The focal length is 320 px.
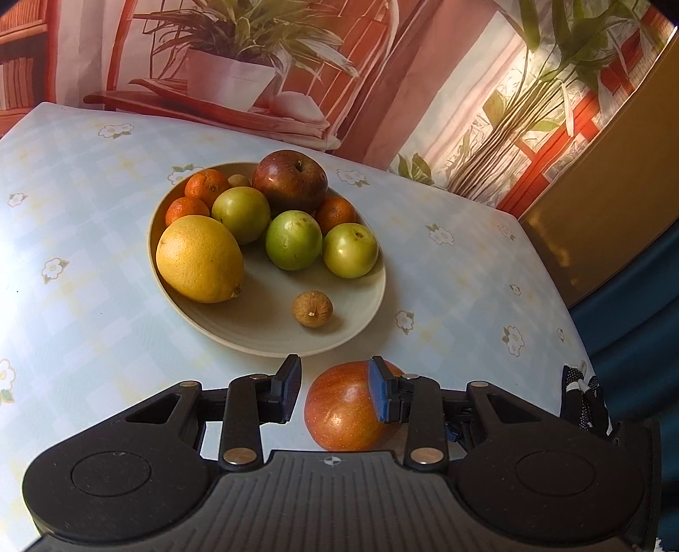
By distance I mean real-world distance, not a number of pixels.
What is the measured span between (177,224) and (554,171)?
74.8 cm

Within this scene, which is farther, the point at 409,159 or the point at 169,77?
the point at 409,159

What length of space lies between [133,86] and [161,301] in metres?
0.411

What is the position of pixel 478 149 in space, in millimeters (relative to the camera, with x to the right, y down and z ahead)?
(281, -267, 524)

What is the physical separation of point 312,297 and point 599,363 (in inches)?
31.15

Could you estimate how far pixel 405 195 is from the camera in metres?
0.413

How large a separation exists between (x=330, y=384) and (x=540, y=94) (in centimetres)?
60.0

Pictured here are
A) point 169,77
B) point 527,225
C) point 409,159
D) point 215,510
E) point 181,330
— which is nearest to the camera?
point 215,510

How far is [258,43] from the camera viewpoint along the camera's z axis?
0.333 metres

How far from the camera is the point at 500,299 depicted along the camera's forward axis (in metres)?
0.364

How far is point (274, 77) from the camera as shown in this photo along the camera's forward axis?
38.3 centimetres

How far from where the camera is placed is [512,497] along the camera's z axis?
0.137 feet

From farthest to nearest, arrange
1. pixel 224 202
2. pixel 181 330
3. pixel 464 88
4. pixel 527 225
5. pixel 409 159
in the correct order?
pixel 527 225, pixel 409 159, pixel 464 88, pixel 224 202, pixel 181 330

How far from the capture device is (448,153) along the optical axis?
0.538 metres

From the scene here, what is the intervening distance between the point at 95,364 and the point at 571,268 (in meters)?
0.936

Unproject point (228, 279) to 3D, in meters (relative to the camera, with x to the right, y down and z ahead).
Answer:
(-0.064, -0.005, 0.188)

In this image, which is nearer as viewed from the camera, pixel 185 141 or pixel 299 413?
pixel 299 413

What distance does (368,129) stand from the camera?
48.8 cm

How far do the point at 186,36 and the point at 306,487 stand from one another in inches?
19.94

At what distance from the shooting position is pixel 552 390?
1.020 ft

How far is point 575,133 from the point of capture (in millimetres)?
465

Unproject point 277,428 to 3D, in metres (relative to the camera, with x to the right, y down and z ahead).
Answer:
(-0.035, 0.090, 0.188)

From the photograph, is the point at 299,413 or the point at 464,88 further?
the point at 464,88
